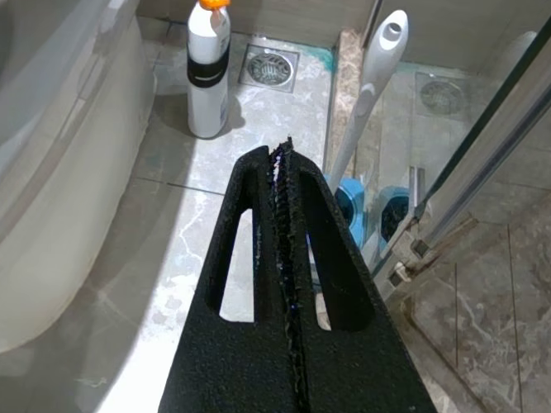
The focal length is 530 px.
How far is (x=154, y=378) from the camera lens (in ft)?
2.276

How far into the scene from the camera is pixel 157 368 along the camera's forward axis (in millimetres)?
701

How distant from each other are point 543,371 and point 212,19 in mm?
635

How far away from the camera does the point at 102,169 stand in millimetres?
724

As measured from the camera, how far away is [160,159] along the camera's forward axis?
2.818 ft

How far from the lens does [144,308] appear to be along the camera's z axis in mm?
738

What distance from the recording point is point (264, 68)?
98.8 centimetres

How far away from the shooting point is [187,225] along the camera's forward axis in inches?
31.81

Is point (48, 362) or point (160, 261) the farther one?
point (160, 261)

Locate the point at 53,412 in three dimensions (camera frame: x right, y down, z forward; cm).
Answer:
(-28.3, 26.2, 65.8)

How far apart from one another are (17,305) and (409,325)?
20.19 inches

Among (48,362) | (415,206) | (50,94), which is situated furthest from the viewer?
(48,362)

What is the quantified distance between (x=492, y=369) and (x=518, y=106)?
1.679 ft

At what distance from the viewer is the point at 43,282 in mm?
637

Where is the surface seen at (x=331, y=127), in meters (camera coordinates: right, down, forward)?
(0.089, -0.131, 0.895)

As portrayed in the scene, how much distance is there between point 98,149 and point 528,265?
64.6 centimetres

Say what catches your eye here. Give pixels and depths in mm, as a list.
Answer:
- floor drain [272,68]: 990 mm
- white cleaner bottle [208,62]: 740 mm

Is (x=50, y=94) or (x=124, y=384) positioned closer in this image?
(x=50, y=94)
